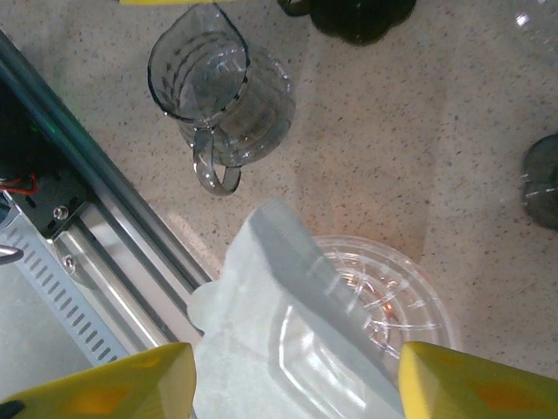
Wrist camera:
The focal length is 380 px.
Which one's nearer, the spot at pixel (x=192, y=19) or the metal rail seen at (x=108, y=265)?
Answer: spot at pixel (x=192, y=19)
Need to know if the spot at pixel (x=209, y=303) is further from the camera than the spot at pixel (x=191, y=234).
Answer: No
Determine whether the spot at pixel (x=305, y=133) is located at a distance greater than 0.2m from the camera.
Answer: Yes
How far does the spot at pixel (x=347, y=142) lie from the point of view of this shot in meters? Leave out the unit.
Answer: 0.332
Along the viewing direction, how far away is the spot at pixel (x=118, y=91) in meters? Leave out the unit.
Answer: 0.388
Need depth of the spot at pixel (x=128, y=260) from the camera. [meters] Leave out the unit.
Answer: 0.373
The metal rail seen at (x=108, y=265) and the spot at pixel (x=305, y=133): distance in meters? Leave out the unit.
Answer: 0.235
